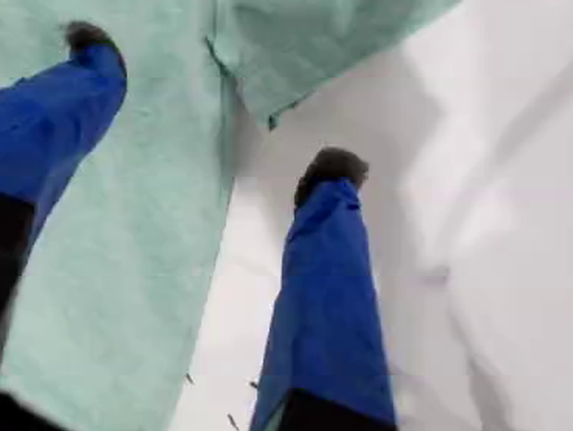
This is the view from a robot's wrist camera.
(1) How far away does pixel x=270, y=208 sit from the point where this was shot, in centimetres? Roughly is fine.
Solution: 30 centimetres
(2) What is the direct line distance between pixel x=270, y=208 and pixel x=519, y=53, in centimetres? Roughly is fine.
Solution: 11 centimetres
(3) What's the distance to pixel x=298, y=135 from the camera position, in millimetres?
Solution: 293 millimetres
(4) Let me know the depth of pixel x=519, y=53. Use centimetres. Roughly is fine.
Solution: 26 centimetres
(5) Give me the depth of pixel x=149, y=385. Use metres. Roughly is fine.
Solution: 0.35 metres
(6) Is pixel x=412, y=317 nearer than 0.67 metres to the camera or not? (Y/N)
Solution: Y
